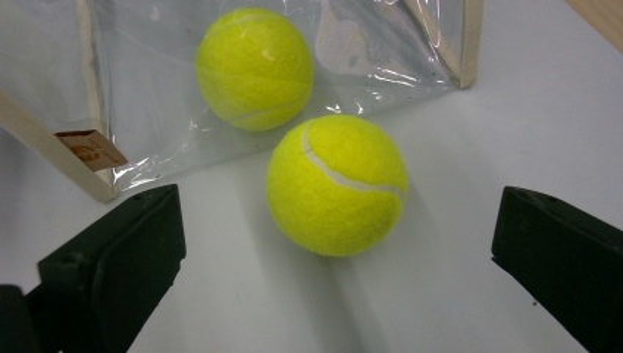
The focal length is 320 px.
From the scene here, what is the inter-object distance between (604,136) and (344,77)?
0.550ft

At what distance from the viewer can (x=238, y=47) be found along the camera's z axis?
153 mm

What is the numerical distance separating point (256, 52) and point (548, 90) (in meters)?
0.196

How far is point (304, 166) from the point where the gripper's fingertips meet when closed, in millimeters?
21

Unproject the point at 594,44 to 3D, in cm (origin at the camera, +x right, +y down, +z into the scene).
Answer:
(20.3, -9.4, 22.8)

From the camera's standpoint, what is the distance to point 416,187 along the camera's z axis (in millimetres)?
188

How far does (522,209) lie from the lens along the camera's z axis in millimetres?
81

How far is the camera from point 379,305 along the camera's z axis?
0.535 feet

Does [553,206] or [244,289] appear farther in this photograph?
[244,289]

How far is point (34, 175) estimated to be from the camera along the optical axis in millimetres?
201

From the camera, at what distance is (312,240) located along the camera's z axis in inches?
5.30

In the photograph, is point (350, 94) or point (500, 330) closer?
point (500, 330)

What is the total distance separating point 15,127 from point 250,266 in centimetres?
12.0

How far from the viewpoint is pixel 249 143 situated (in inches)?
8.07

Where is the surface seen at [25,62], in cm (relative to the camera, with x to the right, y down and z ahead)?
(-21.6, -8.6, 24.1)

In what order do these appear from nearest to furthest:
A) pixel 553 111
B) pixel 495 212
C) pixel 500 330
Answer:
pixel 500 330 < pixel 495 212 < pixel 553 111

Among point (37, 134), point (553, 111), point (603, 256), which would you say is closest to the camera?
point (603, 256)

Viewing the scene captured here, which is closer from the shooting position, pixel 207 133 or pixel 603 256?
pixel 603 256

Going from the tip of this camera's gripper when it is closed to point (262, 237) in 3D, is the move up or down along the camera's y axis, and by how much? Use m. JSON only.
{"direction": "down", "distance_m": 0.028}

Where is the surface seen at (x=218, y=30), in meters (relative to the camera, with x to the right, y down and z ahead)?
(-0.047, -0.073, 0.160)

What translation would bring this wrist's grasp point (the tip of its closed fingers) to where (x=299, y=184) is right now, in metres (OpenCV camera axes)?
(-0.014, -0.003, 0.015)

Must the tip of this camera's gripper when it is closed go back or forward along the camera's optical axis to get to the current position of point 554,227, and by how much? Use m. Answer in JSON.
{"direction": "back", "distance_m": 0.040}

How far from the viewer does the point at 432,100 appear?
0.213 m

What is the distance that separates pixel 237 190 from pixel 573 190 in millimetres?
197

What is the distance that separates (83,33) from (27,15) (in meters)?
0.058

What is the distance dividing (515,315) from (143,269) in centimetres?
17.3

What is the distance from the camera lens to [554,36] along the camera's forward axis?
0.765 feet
